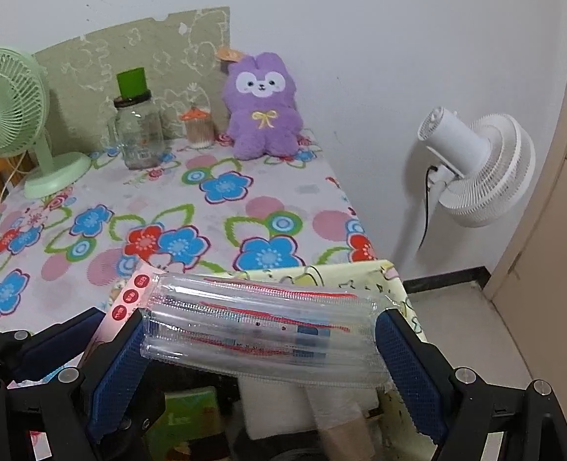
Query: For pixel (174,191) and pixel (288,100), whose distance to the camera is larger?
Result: pixel (288,100)
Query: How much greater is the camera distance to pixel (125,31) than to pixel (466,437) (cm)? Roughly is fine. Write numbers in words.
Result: forty-one centimetres
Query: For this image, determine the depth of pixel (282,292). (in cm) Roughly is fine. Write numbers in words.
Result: twelve centimetres
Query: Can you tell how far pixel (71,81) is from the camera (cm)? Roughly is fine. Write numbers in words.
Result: forty-nine centimetres
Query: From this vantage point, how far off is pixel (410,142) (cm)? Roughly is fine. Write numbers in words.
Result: seventy-two centimetres
